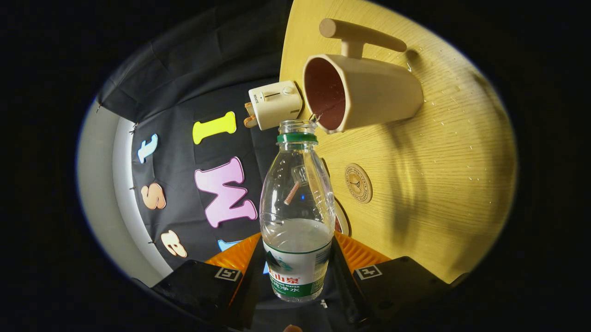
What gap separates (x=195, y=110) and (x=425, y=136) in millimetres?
1169

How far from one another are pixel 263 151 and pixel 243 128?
209mm

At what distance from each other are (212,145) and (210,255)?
2.436ft

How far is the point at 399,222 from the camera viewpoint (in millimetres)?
188

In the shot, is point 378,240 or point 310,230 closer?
point 310,230

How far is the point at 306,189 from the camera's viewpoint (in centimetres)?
10.2

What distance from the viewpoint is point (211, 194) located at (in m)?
0.695

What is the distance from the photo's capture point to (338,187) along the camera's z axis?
0.421 m

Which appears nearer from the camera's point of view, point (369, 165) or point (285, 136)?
point (285, 136)

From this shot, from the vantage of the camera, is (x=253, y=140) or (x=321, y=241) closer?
(x=321, y=241)

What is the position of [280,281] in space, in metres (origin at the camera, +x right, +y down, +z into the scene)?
(-0.018, 0.116, 0.103)

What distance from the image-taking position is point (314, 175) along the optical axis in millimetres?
106

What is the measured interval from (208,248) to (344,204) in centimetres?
80.1

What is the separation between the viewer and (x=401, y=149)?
157mm

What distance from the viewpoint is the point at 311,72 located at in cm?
11.6

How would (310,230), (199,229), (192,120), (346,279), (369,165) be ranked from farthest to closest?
(192,120) → (199,229) → (369,165) → (310,230) → (346,279)

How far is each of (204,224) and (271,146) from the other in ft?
2.018

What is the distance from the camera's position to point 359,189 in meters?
0.295

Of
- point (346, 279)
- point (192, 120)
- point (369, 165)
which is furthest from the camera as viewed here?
point (192, 120)

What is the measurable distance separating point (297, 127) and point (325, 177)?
48 millimetres

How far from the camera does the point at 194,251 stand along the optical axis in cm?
63.6

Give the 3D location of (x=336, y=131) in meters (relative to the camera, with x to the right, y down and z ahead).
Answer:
(0.029, -0.037, 0.115)

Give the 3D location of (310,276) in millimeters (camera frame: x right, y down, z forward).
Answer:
(10, 105, 102)
